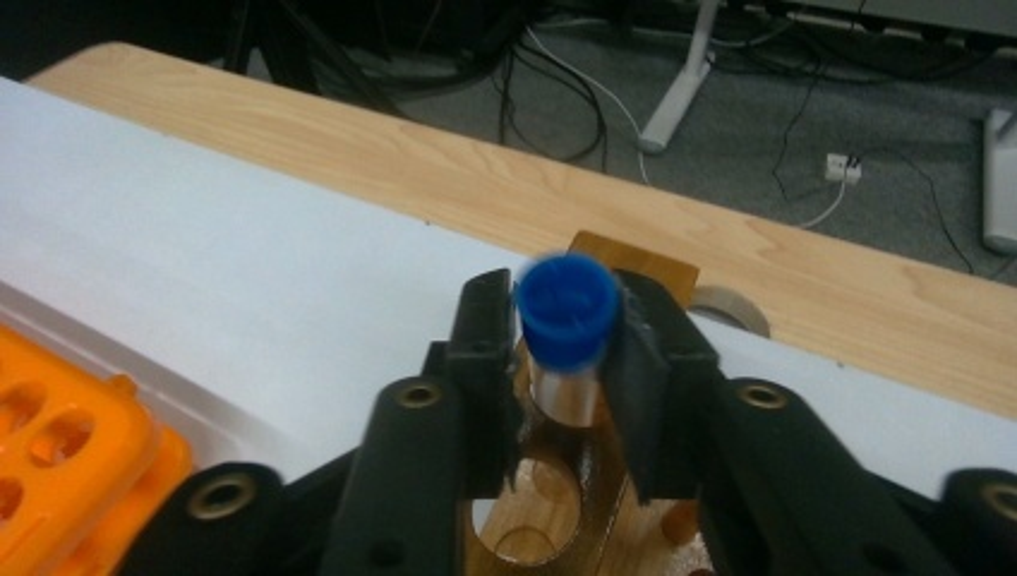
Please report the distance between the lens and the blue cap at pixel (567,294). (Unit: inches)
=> 3.0 inches.
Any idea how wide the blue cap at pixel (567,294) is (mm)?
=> 14 millimeters.
